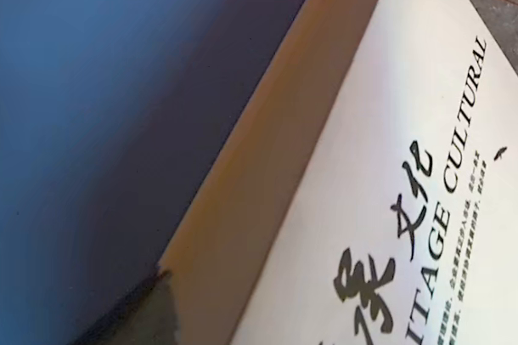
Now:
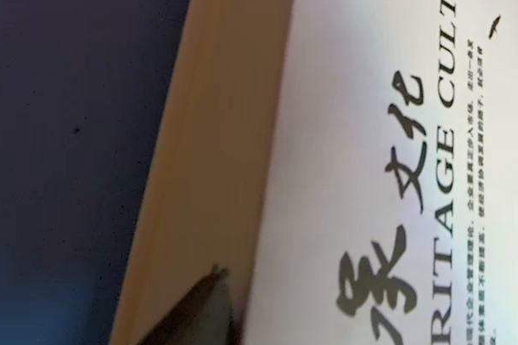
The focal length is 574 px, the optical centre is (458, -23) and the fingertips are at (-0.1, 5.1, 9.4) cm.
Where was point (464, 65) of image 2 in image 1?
[468, 168]
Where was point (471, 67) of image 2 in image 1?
[474, 173]
